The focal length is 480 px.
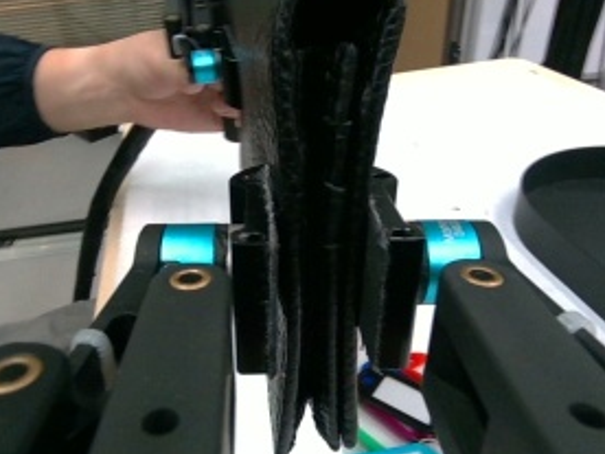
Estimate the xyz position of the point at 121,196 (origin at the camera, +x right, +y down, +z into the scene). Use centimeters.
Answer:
(-16.4, -2.8, 42.1)

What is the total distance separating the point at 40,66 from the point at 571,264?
0.386 metres

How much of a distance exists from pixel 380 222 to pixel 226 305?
0.036 metres

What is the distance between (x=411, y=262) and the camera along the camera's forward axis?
87mm

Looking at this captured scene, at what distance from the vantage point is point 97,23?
2005 mm

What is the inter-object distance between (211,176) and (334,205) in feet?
1.203

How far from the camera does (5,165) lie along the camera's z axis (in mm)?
2043

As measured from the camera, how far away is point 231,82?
22.6 cm

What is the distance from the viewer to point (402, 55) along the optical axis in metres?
1.935

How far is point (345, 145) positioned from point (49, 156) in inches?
92.35

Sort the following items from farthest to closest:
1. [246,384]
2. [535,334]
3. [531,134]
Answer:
[531,134], [246,384], [535,334]

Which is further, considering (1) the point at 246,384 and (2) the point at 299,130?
(1) the point at 246,384

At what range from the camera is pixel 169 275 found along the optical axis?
0.076 meters

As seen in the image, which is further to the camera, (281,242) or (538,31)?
(538,31)

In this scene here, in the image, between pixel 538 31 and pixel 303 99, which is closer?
pixel 303 99

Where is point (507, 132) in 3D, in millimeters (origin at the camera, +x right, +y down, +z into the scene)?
(203, -94, 489)

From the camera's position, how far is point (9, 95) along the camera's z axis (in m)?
0.346

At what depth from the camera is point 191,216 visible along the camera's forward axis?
38.8cm

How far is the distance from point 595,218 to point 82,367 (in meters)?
0.379

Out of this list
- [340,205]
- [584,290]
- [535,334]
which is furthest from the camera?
[584,290]

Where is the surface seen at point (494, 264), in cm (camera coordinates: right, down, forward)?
(3.3, 0.6, 8.4)

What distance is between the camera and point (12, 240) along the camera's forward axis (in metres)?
1.586

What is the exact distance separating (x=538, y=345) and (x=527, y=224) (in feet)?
0.939
